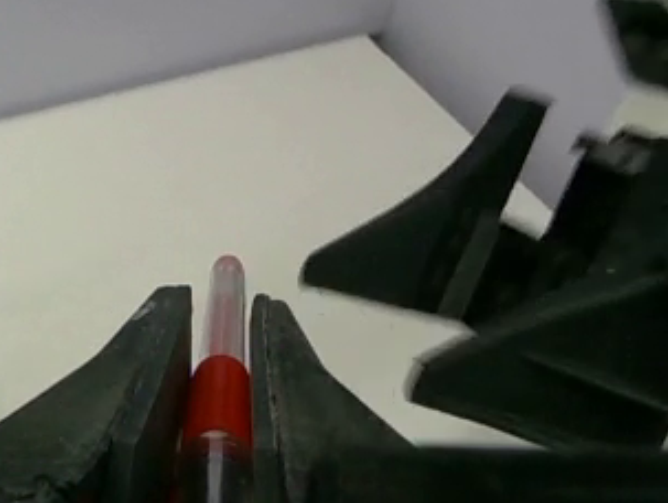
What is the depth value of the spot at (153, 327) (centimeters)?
12.0 centimeters
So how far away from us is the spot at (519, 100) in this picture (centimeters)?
35.9 centimeters
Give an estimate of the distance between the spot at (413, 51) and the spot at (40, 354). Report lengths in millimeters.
602 millimeters
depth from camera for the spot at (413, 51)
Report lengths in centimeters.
103.8 centimeters
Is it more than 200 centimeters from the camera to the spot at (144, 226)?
nope
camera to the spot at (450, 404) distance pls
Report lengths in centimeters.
26.1 centimeters
